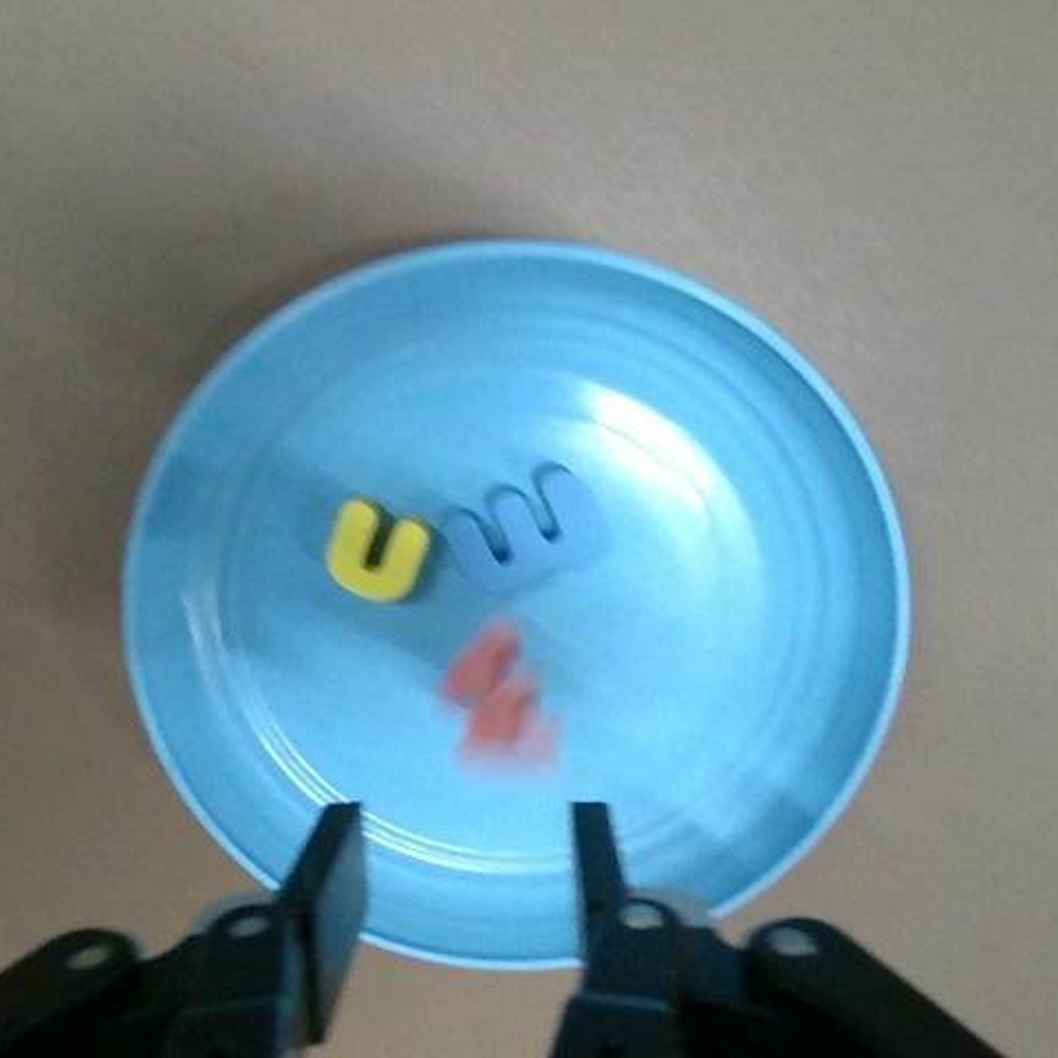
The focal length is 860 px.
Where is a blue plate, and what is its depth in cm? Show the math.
Pixel: (737, 444)
Edges: (145, 727), (883, 474)
Span in the image = √((883 − 145)² + (727 − 474)²) = 780 px
Physical span ≈ 19.6 cm
Depth = focal length × physical span / span in the image = 860 × 19.6 / 780 = 21.6 cm
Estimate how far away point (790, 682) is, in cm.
23.1
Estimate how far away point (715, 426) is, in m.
0.215
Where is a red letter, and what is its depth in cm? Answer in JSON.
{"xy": [503, 697], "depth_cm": 23.7}
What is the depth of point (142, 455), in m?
0.223
